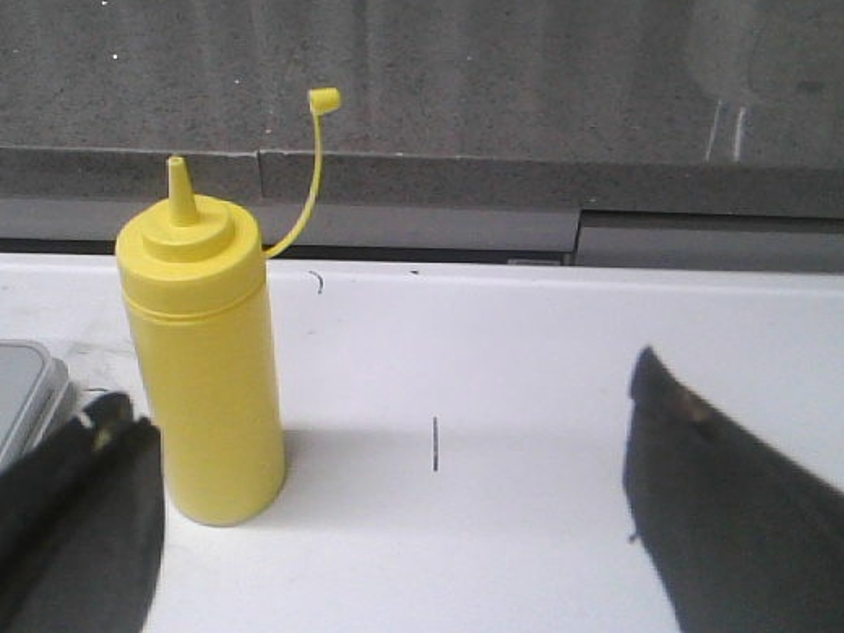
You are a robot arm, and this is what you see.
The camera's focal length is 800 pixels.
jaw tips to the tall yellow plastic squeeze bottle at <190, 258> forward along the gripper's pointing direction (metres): 0.200
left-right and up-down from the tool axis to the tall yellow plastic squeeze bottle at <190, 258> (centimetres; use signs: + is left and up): 7.8, -5.6
